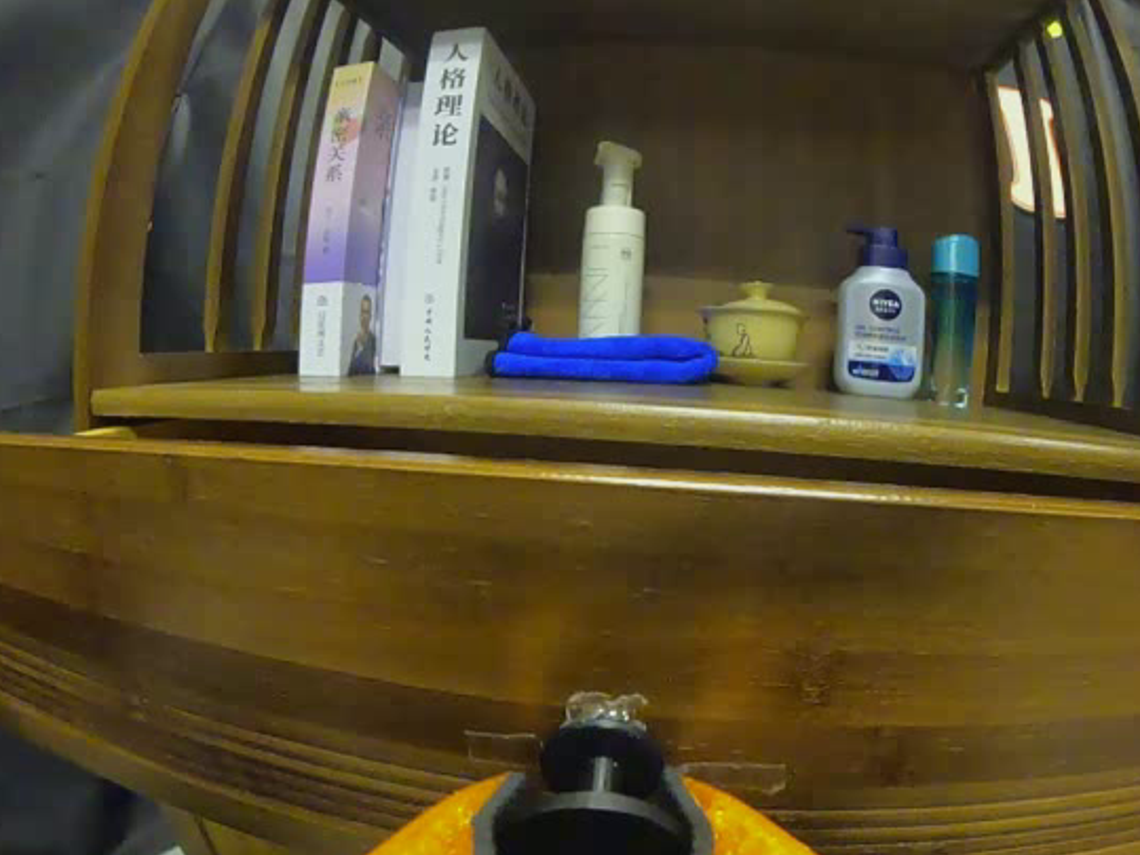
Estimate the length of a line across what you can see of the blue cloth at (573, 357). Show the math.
Physical size ≈ 13.1 cm
Edge pixels: (495, 355), (714, 361)
Apparent size = √((714 − 495)² + (361 − 355)²) = 219 px
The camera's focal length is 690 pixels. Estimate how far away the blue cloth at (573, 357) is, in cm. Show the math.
Depth = focal length × physical size / apparent size = 690 × 13.1 / 219 = 41.3 cm
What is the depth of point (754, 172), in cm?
50.7
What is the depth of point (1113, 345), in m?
0.314
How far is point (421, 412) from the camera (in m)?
0.240
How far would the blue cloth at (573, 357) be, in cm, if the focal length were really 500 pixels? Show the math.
Depth = focal length × physical size / apparent size = 500 × 13.1 / 219 = 29.9 cm
